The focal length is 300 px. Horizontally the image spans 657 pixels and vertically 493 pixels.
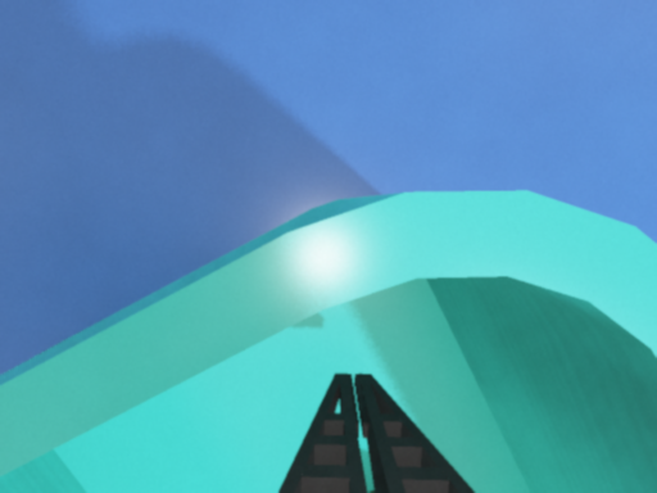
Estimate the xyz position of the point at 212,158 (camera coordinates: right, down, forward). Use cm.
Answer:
(-4.3, -3.2, 11.1)

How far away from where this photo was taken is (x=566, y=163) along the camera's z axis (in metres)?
0.116

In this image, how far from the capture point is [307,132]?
0.111 meters

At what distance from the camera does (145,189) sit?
11.2 centimetres

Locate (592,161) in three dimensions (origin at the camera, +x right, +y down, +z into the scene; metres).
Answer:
(0.101, -0.033, 0.116)

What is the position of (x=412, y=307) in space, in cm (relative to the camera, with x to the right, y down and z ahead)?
(3.3, 2.4, 11.9)

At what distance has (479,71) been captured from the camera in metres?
0.110

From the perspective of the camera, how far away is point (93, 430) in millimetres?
123

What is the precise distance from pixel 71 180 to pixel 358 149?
10.6 centimetres

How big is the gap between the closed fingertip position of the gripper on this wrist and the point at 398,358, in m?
0.031

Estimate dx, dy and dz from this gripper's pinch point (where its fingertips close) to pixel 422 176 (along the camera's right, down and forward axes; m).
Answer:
(0.028, -0.070, 0.016)

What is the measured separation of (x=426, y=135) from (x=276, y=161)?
5.7 cm

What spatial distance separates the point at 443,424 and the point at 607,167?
0.399 ft

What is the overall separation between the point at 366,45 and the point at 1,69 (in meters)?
0.127

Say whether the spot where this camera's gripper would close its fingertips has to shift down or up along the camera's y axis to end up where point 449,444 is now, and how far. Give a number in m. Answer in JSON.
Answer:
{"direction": "down", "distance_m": 0.041}

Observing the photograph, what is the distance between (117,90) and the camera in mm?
107

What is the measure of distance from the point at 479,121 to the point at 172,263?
0.420ft

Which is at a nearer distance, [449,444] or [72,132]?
[72,132]

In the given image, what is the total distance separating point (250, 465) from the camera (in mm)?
127

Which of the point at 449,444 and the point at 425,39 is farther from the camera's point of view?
the point at 449,444

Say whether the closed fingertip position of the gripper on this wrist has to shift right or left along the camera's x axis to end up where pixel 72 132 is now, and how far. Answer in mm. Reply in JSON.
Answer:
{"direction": "left", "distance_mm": 100}

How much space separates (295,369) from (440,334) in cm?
6.0

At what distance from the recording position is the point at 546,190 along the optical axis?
11.7 centimetres

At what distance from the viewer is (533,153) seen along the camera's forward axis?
0.115 meters
